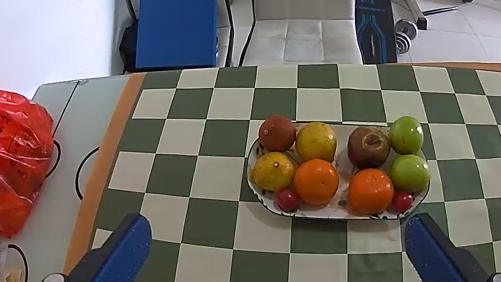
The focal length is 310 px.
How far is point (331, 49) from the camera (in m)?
1.08
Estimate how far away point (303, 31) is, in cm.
114.7
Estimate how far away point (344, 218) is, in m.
0.40
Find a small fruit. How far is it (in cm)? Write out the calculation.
Pixel: (316, 177)
Edges: (308, 203), (323, 159)
Apparent size = √((323 - 308)² + (203 - 159)²) = 46 px
Real size ≈ 6.2 cm
Distance from the camera = focal length × real size / apparent size = 310 × 6.2 / 46 = 41.8 cm
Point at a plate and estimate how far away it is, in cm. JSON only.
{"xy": [339, 209], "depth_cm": 42.1}
